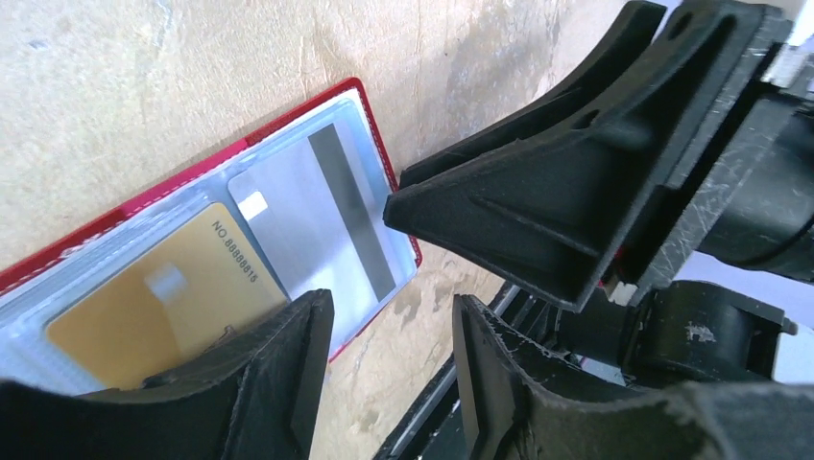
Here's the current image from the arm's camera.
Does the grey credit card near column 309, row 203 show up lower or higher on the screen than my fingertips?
higher

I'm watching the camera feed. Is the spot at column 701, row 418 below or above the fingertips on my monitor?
below

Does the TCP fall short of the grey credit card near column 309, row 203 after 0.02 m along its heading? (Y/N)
Y

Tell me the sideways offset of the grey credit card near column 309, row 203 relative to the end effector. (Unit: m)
0.035 to the left

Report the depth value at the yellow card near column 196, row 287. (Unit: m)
0.141

